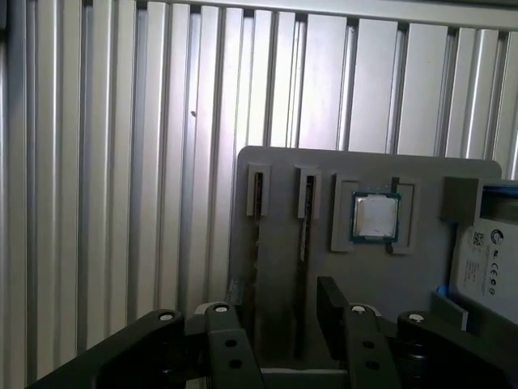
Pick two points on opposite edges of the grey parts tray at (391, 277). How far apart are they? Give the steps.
Real span: about 17.4 cm
Edges: (229, 254), (449, 267)
Span in pixels = sqrt((449 - 229)^2 + (267 - 254)^2) = 220 px
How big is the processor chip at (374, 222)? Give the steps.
Real span: about 3.7 cm
Edges: (374, 242), (376, 194)
Span in pixels = sqrt((376 - 374)^2 + (242 - 194)^2) = 48 px
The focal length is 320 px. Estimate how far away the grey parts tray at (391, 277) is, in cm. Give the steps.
Depth = focal length * real span / span in pixels = 320 * 17.4 / 220 = 25.3 cm
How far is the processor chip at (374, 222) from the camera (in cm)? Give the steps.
Depth = focal length * real span / span in pixels = 320 * 3.7 / 48 = 24.7 cm
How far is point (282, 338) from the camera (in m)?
0.25
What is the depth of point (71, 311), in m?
0.26
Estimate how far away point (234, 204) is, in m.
0.25
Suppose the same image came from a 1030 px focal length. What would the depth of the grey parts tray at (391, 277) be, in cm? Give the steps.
Depth = focal length * real span / span in pixels = 1030 * 17.4 / 220 = 81.5 cm
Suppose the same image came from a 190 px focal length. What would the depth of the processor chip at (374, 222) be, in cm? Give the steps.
Depth = focal length * real span / span in pixels = 190 * 3.7 / 48 = 14.6 cm
